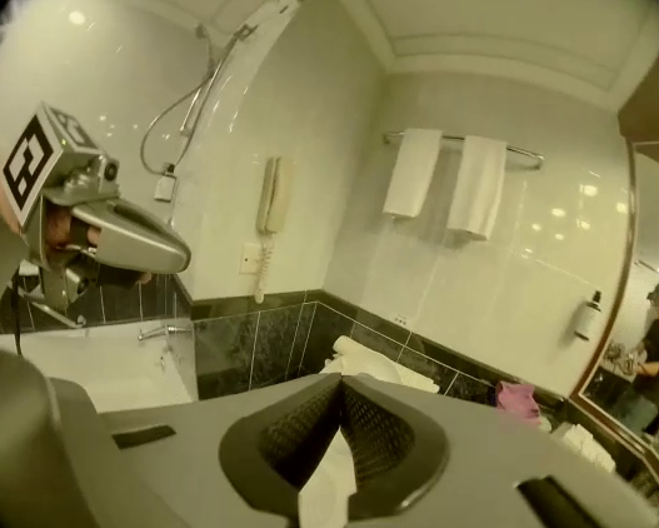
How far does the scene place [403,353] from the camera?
26.48 inches

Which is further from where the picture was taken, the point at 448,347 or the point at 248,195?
the point at 448,347

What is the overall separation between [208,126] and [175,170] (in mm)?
320

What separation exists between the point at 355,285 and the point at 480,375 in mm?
618

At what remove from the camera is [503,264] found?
1.603 feet

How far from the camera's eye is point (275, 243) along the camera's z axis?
62.2cm

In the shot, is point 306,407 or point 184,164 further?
point 184,164

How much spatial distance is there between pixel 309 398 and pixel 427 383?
71.0cm

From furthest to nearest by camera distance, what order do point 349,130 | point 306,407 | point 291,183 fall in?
point 349,130
point 291,183
point 306,407

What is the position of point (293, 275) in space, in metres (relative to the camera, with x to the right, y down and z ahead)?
(-0.144, 0.047, 0.738)

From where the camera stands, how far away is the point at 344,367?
23.11 inches

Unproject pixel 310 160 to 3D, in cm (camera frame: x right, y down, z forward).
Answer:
(-6.7, -36.1, 61.8)

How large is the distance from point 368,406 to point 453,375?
0.741 meters

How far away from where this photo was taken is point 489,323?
1.646ft

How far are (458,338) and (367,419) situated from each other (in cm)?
68.4

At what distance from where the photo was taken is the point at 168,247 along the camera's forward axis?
12.4 centimetres

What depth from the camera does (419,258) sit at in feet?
2.167

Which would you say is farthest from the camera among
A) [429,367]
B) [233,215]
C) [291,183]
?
[429,367]

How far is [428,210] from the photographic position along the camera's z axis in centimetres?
64.7

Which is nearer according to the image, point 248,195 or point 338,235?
point 248,195

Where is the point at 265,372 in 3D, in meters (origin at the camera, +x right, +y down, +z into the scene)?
(-0.299, 0.493, 0.766)

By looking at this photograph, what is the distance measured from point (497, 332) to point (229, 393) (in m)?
1.042

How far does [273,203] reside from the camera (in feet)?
1.673
